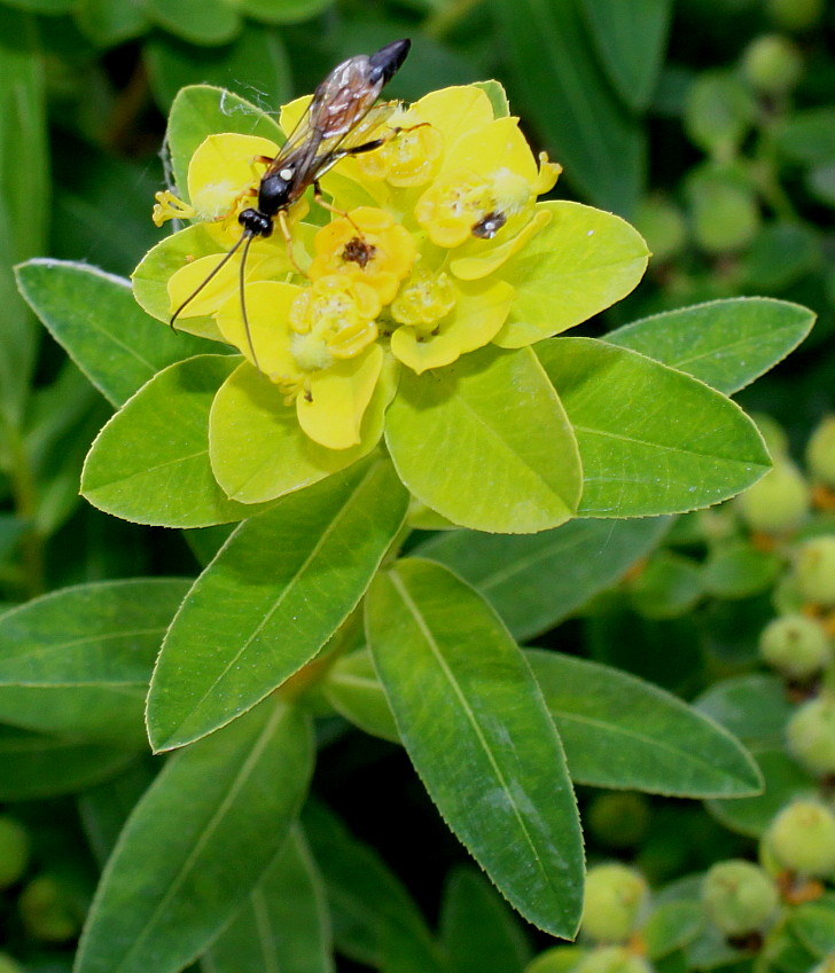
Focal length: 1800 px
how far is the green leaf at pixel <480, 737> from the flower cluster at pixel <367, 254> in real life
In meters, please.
0.030 m.
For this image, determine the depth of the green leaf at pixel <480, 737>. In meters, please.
0.110 m.
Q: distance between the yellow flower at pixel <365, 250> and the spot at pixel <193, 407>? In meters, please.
0.015 m.
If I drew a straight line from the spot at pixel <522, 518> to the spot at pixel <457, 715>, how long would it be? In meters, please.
0.017 m.
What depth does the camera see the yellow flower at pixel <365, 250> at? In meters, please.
0.102 m.
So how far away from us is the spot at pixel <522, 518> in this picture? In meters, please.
0.099 m.
